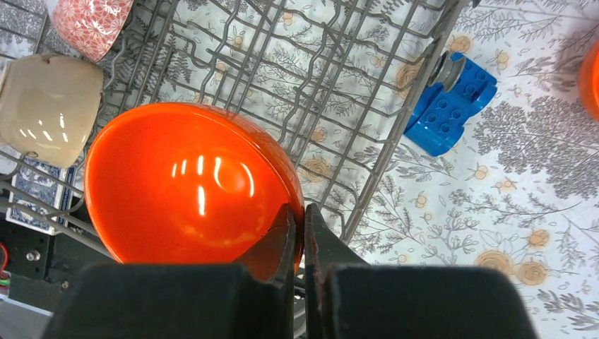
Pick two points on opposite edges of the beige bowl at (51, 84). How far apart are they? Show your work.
True size ≈ 9.8 cm
Edges: (31, 156), (59, 55)
Size in the image = sqrt((59 - 31)^2 + (156 - 55)^2) = 105 px
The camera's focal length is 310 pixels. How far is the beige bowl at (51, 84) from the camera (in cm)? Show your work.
Depth = focal length * true size / size in the image = 310 * 9.8 / 105 = 28.9 cm
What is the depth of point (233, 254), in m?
0.179
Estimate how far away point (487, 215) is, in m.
0.326
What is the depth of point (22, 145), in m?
0.280
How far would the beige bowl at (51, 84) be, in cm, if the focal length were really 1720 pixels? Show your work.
Depth = focal length * true size / size in the image = 1720 * 9.8 / 105 = 160.5 cm
